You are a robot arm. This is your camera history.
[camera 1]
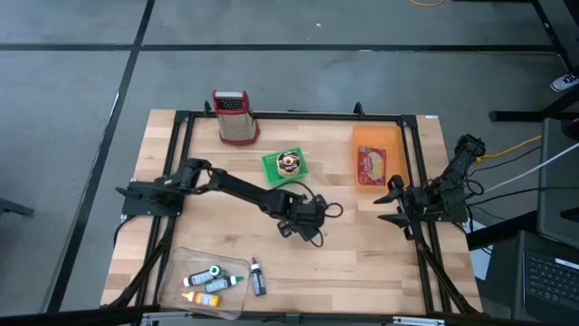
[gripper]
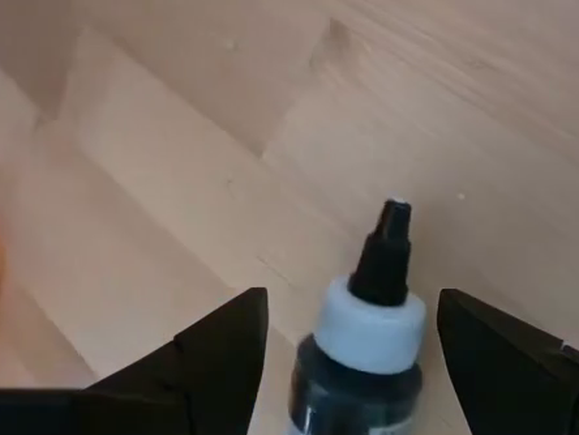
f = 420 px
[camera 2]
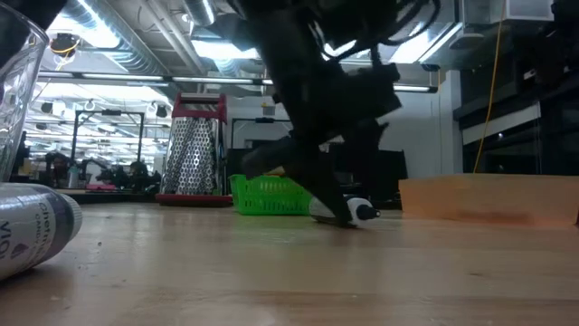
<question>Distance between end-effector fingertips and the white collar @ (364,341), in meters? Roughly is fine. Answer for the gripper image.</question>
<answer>0.01</answer>
